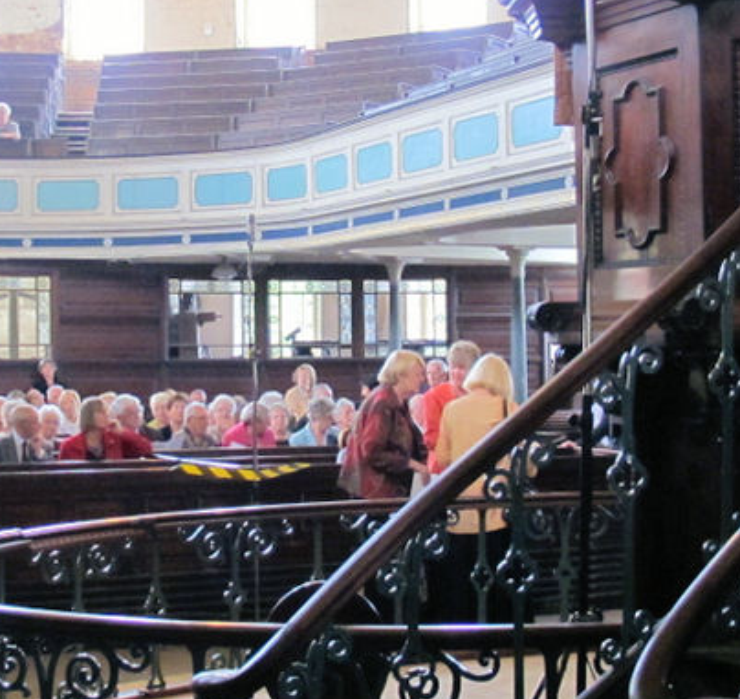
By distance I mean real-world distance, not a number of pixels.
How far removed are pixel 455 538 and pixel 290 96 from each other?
785 centimetres

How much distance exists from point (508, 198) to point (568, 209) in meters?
0.51

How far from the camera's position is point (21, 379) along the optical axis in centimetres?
1535

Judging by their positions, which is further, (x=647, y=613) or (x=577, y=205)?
(x=577, y=205)

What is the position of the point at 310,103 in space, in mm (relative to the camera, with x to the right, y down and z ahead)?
(-482, -2011, 13018)

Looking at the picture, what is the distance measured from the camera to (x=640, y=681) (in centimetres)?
216

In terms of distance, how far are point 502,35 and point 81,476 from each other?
5085 mm

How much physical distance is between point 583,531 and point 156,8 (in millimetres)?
3909

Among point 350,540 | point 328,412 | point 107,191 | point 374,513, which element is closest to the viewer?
point 374,513

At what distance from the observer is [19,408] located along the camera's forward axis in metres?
7.92

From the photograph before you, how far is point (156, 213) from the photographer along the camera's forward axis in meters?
14.7

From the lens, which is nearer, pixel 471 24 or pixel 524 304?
pixel 471 24

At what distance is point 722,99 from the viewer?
336 centimetres

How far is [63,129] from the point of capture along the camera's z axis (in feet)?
50.7

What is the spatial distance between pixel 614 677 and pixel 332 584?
2.06 ft

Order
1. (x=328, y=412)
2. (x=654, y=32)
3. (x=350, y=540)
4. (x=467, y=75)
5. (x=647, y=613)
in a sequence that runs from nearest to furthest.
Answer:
(x=647, y=613), (x=654, y=32), (x=350, y=540), (x=328, y=412), (x=467, y=75)

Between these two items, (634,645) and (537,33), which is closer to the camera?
(634,645)

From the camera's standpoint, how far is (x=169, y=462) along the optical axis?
7219 mm

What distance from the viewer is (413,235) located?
12.5 meters

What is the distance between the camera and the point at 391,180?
12.3 meters

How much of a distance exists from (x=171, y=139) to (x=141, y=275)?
1639 millimetres

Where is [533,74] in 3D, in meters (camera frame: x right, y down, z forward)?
(1.06, -1.78, 10.22)

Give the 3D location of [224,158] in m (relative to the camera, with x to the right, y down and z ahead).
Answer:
(-1.29, -1.70, 14.24)
